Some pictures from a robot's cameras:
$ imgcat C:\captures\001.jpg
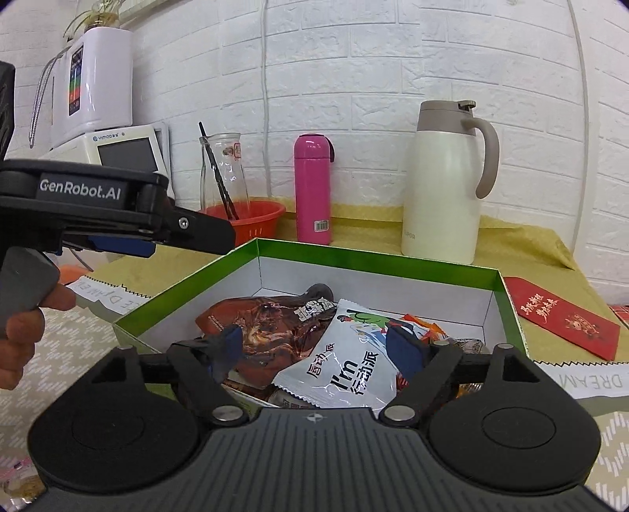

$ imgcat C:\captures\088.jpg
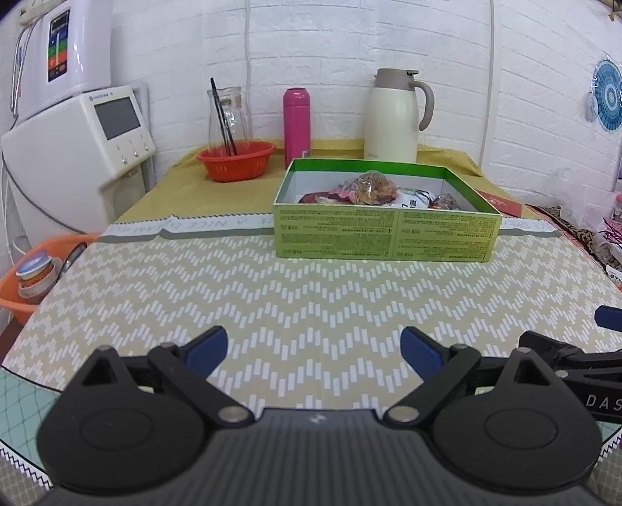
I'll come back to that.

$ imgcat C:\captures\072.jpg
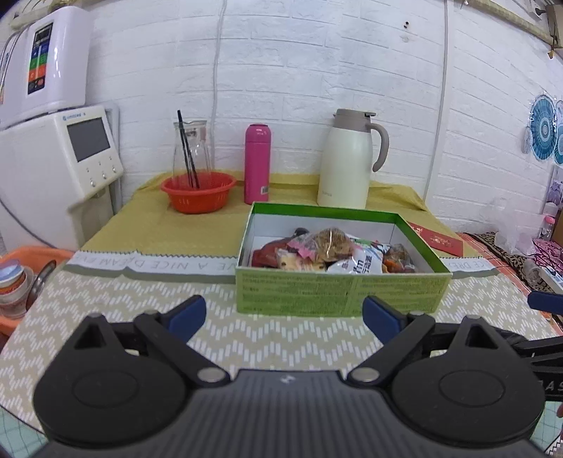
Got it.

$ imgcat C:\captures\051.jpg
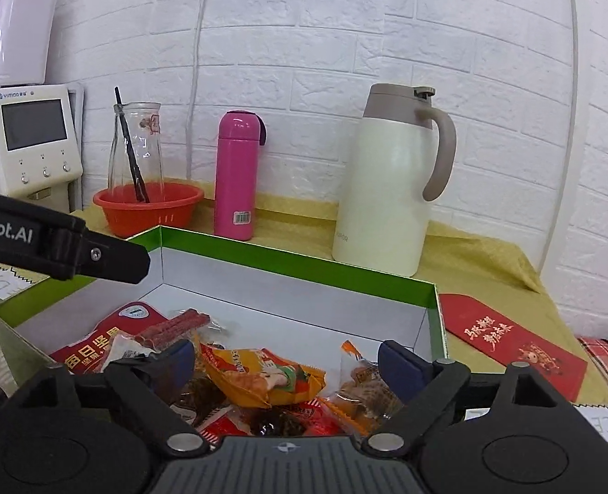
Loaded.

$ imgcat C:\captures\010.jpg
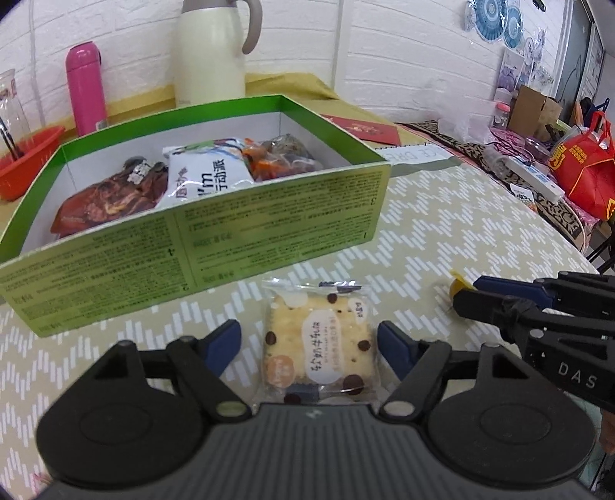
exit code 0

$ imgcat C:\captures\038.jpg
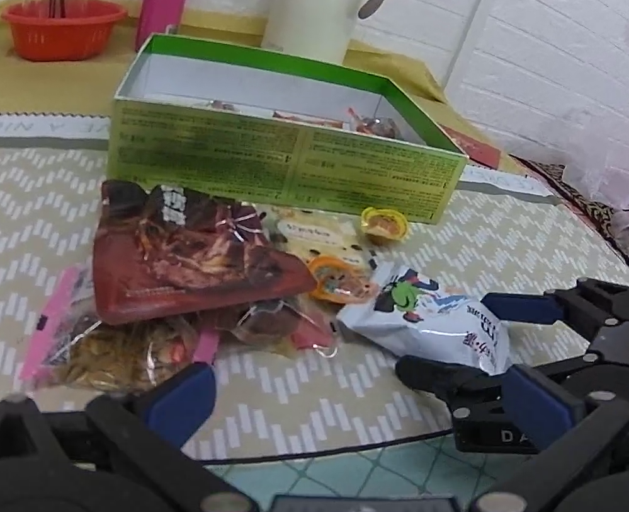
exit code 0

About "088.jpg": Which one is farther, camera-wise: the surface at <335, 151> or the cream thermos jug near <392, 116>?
The surface at <335, 151>
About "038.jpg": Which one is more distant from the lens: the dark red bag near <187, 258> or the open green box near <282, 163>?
The open green box
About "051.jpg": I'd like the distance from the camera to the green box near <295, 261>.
12.1 inches
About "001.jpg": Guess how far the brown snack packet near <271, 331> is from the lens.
9.3 inches
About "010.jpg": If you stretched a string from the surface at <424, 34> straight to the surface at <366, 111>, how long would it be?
17.1 inches
